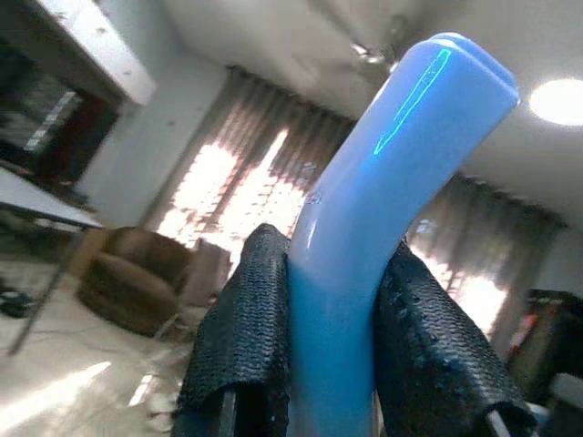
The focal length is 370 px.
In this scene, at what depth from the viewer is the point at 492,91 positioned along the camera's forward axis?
74 mm

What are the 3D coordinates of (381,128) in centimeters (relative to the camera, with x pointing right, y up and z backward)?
(1.9, 1.8, -7.5)

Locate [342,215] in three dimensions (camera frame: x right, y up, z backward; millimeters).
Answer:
(10, 0, -74)

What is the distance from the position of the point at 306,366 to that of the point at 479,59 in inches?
2.82

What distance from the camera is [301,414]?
0.08 meters

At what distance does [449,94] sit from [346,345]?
0.06 m

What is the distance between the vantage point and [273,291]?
0.233 ft

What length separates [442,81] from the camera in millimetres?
73

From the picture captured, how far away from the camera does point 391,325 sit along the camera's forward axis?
0.07 m

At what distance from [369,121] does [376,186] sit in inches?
0.62

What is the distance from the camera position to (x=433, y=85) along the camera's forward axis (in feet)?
0.24

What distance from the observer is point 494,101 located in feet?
0.25

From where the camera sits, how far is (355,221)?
7.4 cm

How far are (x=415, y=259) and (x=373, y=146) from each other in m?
0.03

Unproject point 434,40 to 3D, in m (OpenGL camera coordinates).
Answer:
(0.030, 0.037, -0.076)

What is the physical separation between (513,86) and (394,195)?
0.04 meters

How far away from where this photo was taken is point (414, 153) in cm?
7.4
